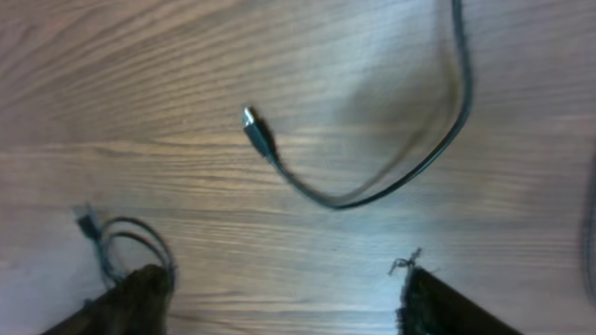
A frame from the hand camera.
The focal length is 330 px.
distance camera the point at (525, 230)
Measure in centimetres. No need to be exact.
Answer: Close to 23 cm.
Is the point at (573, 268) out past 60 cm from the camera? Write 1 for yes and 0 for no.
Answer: 0
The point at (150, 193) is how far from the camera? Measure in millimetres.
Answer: About 327 mm from the camera.
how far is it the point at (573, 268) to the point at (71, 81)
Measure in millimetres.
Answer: Best guess: 447 mm.
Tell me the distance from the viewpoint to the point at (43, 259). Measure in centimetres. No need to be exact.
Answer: Close to 43 cm.
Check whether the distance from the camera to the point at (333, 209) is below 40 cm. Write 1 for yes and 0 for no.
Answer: 1
